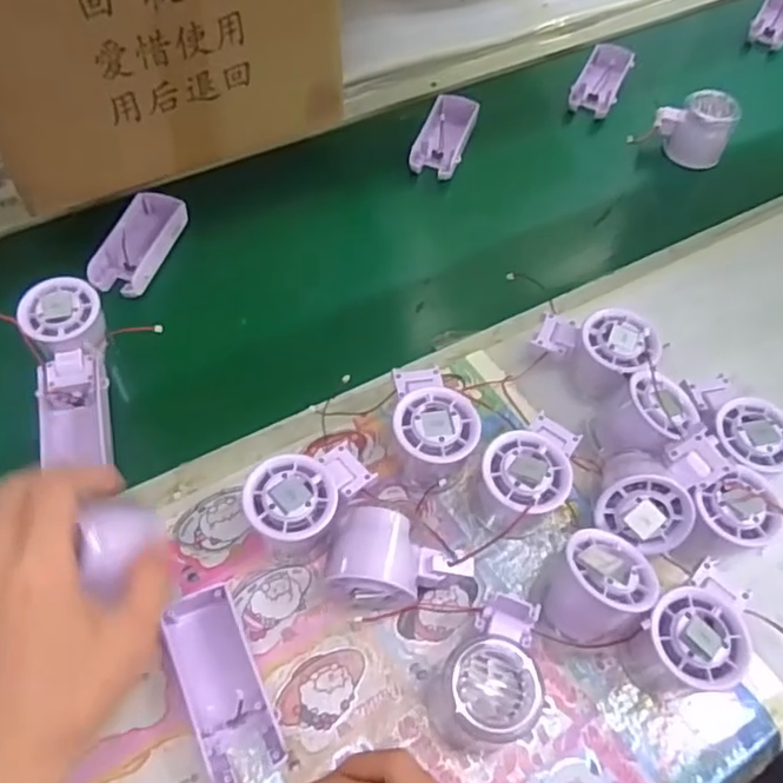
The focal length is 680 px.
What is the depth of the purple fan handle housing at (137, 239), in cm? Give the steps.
Edges: (169, 195), (105, 292)
Actual size ≈ 10.4 cm
Apparent size = √((169 - 105)² + (292 - 195)²) = 116 px
Depth = focal length · actual size / apparent size = 680 · 10.4 / 116 = 61.0 cm
